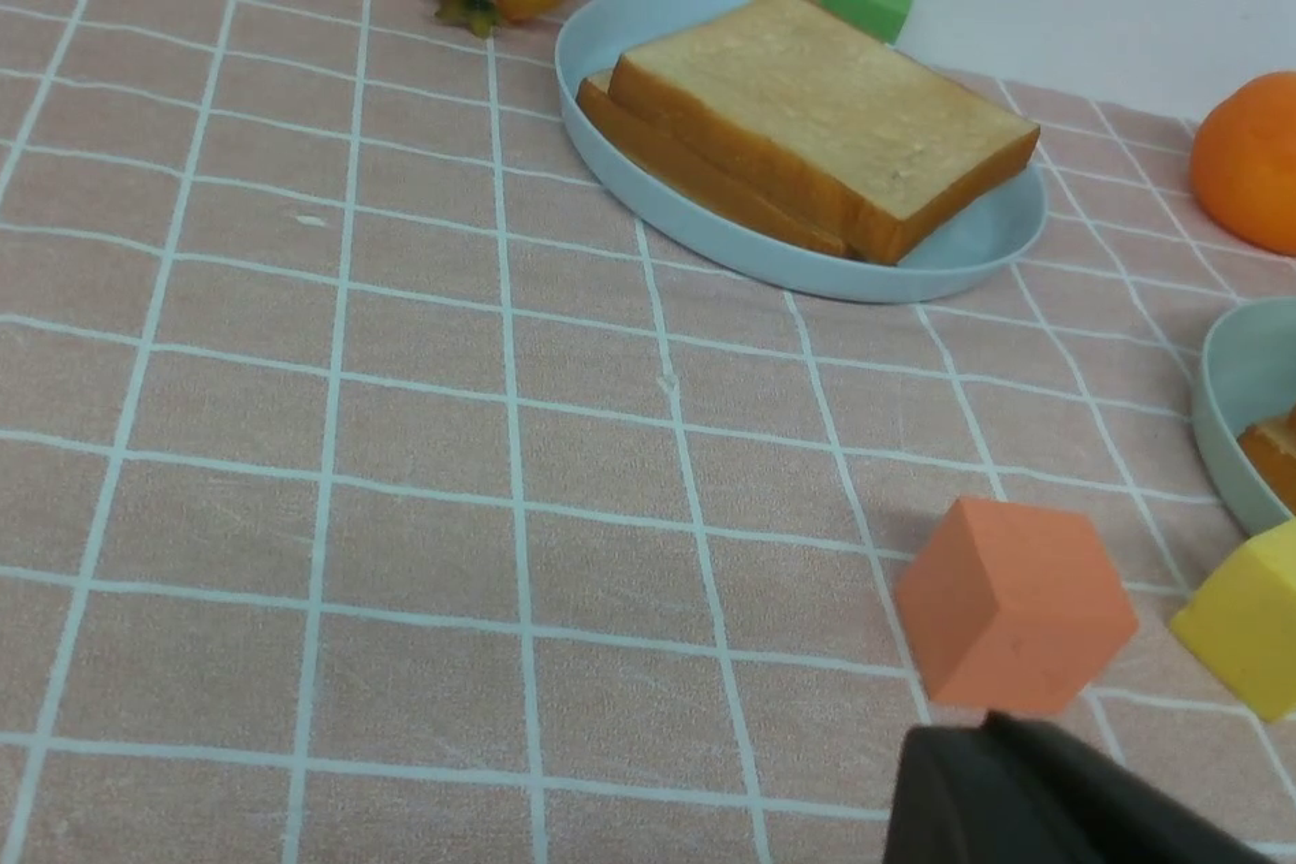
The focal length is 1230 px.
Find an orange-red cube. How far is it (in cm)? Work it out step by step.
Position in the image: (1015, 603)
Endpoints: (896, 596), (1137, 618)
Apparent size = sqrt((1137 - 896)^2 + (618 - 596)^2) = 242 px
Physical size ≈ 5.9 cm
Distance = focal length * physical size / apparent size = 1230 * 5.9 / 242 = 30.0 cm
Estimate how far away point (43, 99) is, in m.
0.42
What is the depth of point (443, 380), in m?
0.37
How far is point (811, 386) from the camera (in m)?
0.41
